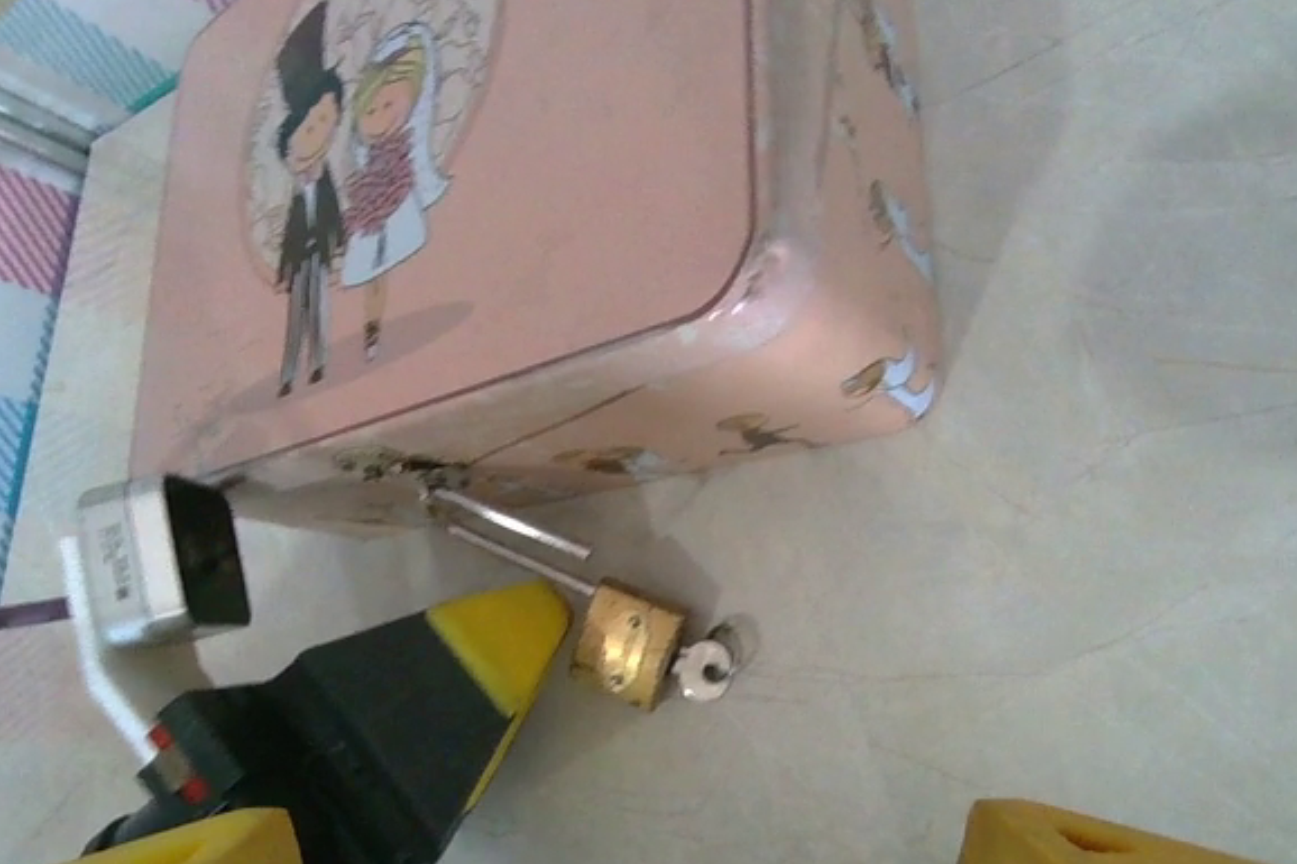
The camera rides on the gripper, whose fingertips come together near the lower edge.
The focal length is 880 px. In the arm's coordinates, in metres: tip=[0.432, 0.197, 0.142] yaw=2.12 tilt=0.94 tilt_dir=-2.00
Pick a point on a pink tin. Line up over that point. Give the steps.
Pink tin: pixel (557, 239)
Spot straight below the gripper: (983, 806)
Error right in the picture ≈ -0.044 m
Error up in the picture ≈ 0.112 m
Picture right, in the arm's axes = (cos(yaw), sin(yaw)) = (cos(2.12), sin(2.12)) = (-0.522, 0.853)
Picture up, in the arm's axes = (-sin(yaw), cos(yaw)) = (-0.853, -0.522)
Move = error right × picture right + error up × picture up = -0.044 × (-0.522, 0.853) + 0.112 × (-0.853, -0.522) = (-0.073, -0.096) m
Goal = tip + move = (0.432, 0.197) + (-0.073, -0.096) = (0.359, 0.101) m
Distance to move = √((-0.073)² + (-0.096)²) = 0.121 m
Lined up before moving (within 0.02 m)? 0.121 ≥ 0.02, so no
